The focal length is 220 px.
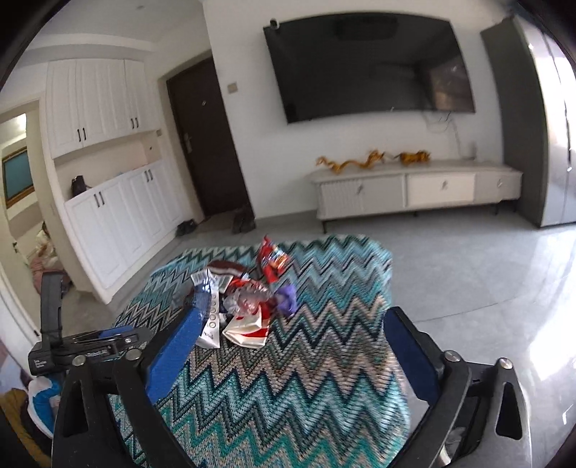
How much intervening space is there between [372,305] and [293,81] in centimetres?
160.3

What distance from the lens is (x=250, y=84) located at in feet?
4.593

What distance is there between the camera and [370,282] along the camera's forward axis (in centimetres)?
37.0

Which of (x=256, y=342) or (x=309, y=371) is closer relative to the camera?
(x=309, y=371)

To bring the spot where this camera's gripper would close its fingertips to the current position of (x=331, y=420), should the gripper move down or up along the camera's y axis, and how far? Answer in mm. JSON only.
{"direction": "down", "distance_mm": 156}

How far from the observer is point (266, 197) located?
74.07 inches

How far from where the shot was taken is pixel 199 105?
208.5 cm

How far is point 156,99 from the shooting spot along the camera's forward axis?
1.904 metres

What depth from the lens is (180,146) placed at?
2.343 m

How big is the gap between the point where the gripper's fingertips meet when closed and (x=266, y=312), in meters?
0.240

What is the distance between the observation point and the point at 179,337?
86 mm

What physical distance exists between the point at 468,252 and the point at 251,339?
4.304 ft

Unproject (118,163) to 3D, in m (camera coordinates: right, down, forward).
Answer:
(-1.907, -0.896, 1.770)

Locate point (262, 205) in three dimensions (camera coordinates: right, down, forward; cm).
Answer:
(-25.8, -35.2, 192.8)

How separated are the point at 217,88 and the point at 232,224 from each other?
1596 millimetres

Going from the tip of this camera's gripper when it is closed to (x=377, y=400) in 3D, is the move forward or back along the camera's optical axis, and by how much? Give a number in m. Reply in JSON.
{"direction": "forward", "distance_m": 0.062}

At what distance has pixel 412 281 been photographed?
3.180ft

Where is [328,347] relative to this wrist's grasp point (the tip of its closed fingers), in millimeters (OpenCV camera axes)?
(49, 104, 149)

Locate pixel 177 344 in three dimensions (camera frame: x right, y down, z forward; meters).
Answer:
(-0.052, 0.045, 0.084)

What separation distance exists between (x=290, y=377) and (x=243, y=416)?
8.1 cm

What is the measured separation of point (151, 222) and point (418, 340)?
2567 mm

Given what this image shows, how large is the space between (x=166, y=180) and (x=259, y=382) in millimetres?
2661

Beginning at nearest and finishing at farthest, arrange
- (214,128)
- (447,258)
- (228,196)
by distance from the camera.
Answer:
1. (447,258)
2. (214,128)
3. (228,196)

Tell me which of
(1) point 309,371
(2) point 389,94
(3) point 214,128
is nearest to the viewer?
(1) point 309,371

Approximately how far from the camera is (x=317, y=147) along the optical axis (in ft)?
5.135

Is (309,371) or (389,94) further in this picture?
(389,94)

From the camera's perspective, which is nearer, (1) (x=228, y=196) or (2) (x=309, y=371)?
(2) (x=309, y=371)
